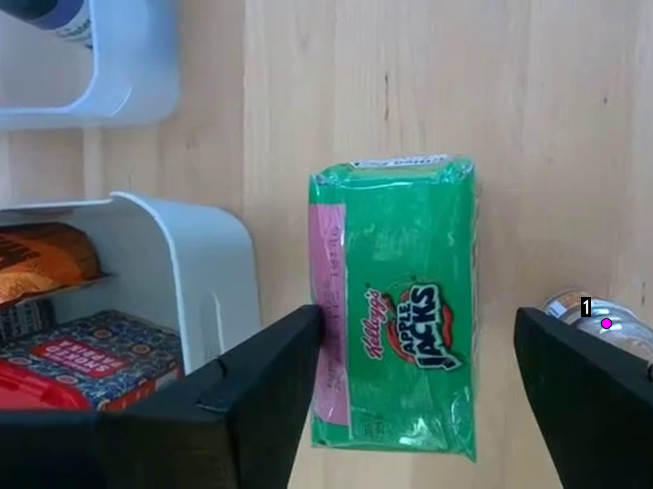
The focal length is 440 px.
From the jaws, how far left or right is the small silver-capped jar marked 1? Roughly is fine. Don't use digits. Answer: right: eight centimetres
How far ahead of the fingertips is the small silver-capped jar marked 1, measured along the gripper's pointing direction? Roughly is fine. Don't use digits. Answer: five centimetres
